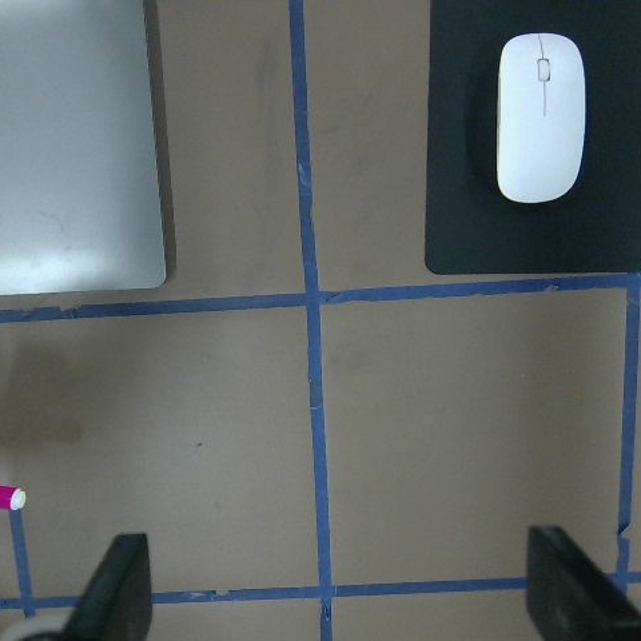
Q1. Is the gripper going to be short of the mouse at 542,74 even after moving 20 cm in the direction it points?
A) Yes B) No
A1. A

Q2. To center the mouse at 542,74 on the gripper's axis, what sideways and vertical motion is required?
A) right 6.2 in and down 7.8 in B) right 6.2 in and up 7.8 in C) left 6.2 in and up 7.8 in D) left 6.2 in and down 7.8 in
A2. B

